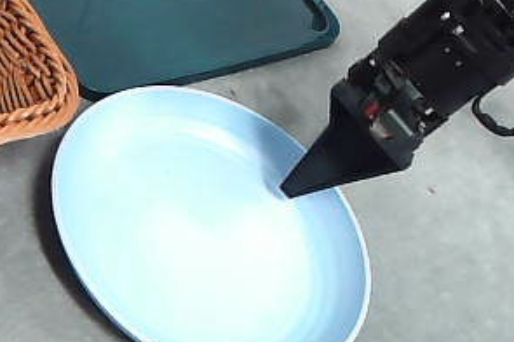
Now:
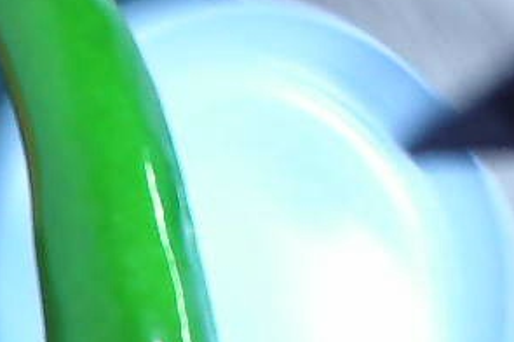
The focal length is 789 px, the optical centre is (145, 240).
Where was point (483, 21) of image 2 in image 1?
hidden
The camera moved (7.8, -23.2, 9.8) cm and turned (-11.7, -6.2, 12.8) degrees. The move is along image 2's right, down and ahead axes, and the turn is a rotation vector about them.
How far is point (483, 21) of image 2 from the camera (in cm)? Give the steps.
In image 1: hidden, so can't triangulate
Depth ≈ 53.6 cm
